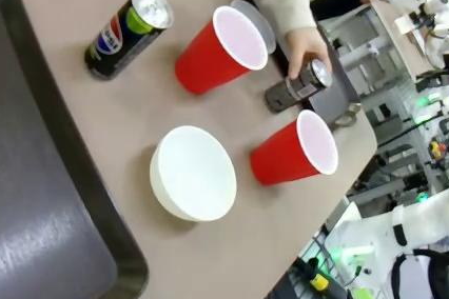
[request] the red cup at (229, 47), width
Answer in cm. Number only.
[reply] 8.0
